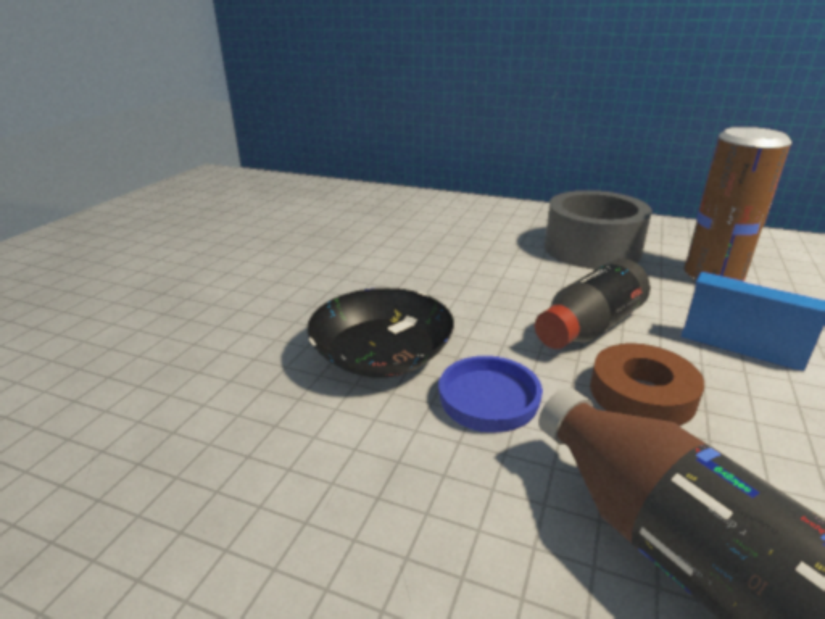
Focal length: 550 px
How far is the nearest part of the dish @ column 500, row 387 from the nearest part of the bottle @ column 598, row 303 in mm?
around 37 millimeters
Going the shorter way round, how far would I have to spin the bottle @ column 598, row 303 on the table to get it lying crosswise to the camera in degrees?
around 43°
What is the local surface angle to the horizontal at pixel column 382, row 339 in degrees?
around 0°
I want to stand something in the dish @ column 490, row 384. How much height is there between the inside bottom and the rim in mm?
around 10 millimeters
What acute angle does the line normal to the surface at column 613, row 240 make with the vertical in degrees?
around 90°
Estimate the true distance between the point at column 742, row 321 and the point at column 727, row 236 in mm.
around 109 millimeters
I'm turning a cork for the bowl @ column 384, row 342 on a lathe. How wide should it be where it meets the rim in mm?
around 106 millimeters
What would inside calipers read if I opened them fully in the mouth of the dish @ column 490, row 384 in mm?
around 61 millimeters
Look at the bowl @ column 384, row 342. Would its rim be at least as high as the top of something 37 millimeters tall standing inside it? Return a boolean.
false
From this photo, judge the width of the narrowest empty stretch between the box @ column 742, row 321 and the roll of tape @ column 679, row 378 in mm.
around 54 millimeters
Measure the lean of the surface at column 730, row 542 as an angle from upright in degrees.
around 44°
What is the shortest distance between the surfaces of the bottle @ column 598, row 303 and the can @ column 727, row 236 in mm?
around 91 millimeters
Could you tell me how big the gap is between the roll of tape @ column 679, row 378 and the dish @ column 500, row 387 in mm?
around 36 millimeters
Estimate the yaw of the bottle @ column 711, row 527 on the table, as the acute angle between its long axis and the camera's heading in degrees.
around 33°
